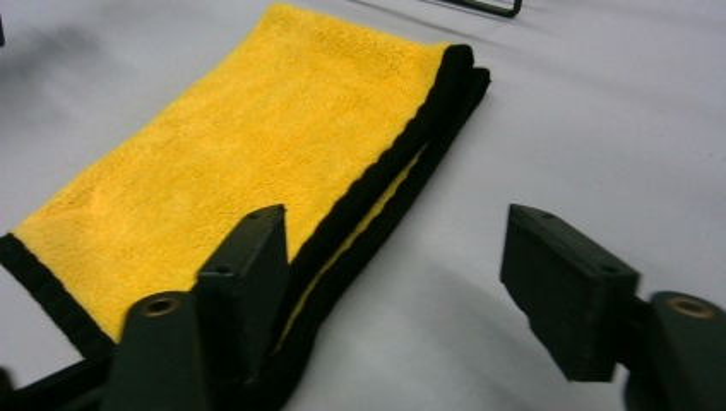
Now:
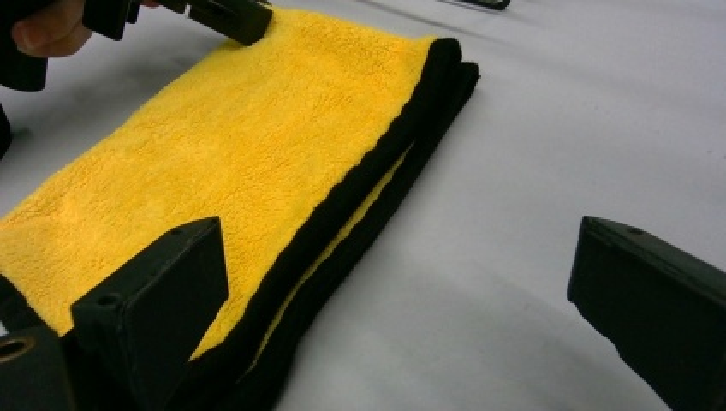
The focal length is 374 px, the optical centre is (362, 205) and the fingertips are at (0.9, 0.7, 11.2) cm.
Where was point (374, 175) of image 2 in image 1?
[390, 173]
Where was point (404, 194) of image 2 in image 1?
[419, 191]
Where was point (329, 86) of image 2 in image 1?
[346, 89]
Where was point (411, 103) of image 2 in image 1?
[426, 106]
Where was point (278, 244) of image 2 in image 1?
[300, 236]
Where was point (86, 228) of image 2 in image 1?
[116, 220]
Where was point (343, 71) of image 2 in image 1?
[360, 74]
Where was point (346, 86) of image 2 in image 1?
[363, 89]
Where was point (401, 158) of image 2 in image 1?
[416, 157]
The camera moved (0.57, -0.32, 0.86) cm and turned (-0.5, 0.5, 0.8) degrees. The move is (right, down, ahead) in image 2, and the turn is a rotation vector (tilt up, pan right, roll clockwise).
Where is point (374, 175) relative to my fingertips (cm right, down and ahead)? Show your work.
Match in image 1: (390, 173)
Lens distortion: small, but the shift is too small to rely on once the turn is undone
Depth by eye ≈ 14.6 cm
Right of the camera = (x − centre x) × depth ÷ focal length = (374 − 362) × 14.6 ÷ 374 = 0.5 cm
Down from the camera = (y − centre y) × depth ÷ focal length = (175 − 205) × 14.6 ÷ 374 = -1.2 cm
Offset = (right, down, depth) − fingertips = (0.5, -1.2, 14.6) − (0.9, 0.7, 11.2) = (-0.4, -1.9, 3.4) cm
Between the fingers? no
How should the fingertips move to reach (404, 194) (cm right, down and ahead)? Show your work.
Match in image 1: (419, 191)
Lens distortion: small
Corrected for the turn = (419, 191) rotated by (0.5, -0.5, -0.8) degrees = (415, 187)
Shift in x = 415 − 404 = 11 px
Pixels from centre = 415 − 362 = 53 px
Depth = (focal length × move right − pixels from centre × move ahead) ÷ shift = (374 × 0.57 − 53 × 0.86) ÷ 11 = (213.18 − 45.58) ÷ 11 = 167.6 ÷ 11 = 15.2 cm
Right of the camera = (x − centre x) × depth ÷ focal length = (404 − 362) × 15.2 ÷ 374 = 1.7 cm
Down from the camera = (y − centre y) × depth ÷ focal length = (194 − 205) × 15.2 ÷ 374 = -0.4 cm
Offset = (right, down, depth) − fingertips = (1.7, -0.4, 15.2) − (0.9, 0.7, 11.2) = (0.8, -1.1, 4.0) cm
Between the fingers? no
